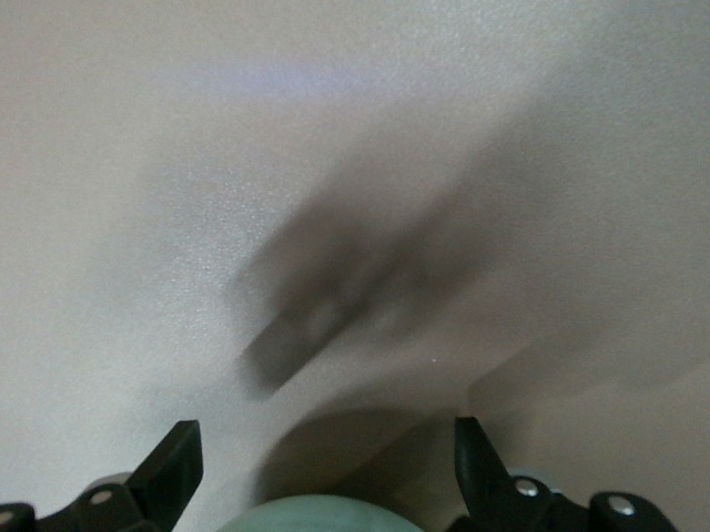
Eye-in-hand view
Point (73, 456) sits 8 inches from the camera.
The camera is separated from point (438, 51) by 4 inches.
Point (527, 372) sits 6 inches from the camera.
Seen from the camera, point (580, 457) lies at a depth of 6 inches.
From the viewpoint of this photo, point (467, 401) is 6 inches away.
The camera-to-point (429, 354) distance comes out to 6 inches.
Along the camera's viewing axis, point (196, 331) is 6 inches out.
